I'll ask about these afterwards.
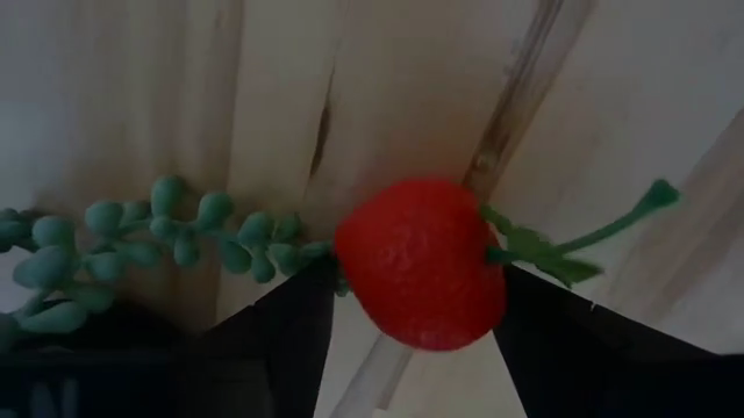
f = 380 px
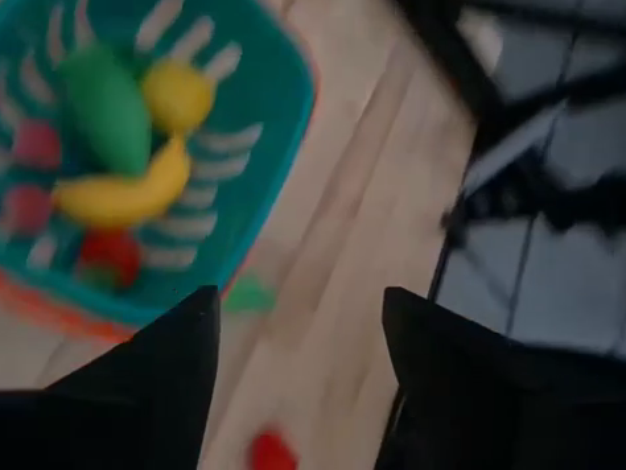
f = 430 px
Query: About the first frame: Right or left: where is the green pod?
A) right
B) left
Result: B)
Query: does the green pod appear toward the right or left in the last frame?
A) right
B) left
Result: B)
